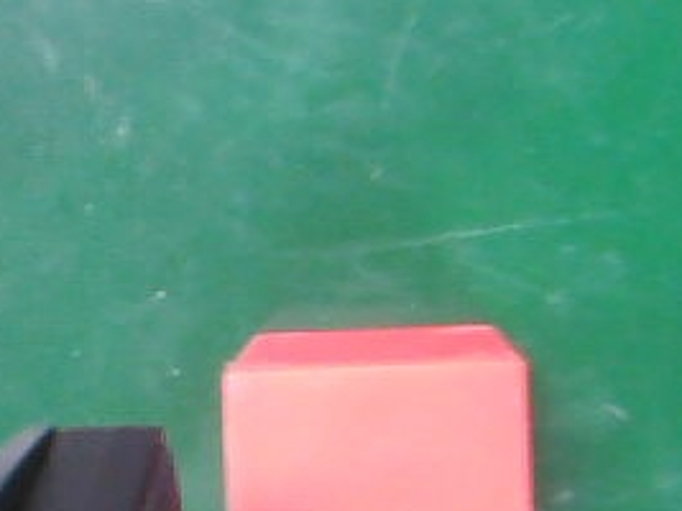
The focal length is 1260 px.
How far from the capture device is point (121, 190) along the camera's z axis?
7.48 inches

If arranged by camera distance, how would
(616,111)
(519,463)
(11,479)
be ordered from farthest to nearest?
(616,111) → (519,463) → (11,479)

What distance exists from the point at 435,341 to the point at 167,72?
0.057 m

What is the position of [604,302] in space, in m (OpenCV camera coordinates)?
(0.040, 0.007, 0.188)

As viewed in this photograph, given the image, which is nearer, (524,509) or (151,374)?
(524,509)

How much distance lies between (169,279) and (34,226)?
2.1cm

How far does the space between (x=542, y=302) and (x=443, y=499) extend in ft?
0.147

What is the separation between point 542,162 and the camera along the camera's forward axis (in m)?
0.188

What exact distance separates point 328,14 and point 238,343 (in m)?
0.051

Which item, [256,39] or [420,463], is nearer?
[420,463]

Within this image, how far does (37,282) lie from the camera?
0.191 meters

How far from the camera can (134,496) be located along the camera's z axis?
105mm

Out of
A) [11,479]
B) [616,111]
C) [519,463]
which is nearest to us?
[11,479]

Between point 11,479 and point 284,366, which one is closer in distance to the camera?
point 11,479

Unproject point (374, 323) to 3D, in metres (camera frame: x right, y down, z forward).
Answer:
(0.005, 0.010, 0.190)

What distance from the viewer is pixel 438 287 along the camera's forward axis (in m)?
0.189

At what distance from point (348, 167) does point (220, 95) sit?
2.2cm

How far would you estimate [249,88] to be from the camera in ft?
0.620

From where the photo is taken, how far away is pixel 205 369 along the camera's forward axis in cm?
19.1

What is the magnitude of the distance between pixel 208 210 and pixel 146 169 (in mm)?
11

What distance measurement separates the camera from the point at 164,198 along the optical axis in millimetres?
190

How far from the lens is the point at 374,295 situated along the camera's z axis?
7.46 inches

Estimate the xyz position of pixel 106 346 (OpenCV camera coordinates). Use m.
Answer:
(-0.034, 0.013, 0.191)
